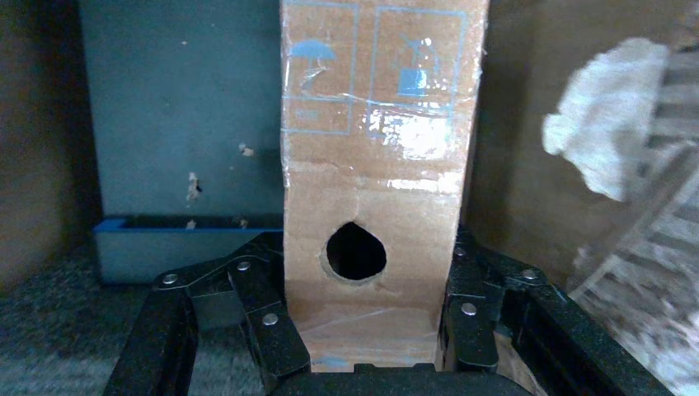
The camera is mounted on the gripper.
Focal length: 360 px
Tell me the distance from the camera to pixel (468, 102). Answer in inches. Answer in JSON. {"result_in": 4}
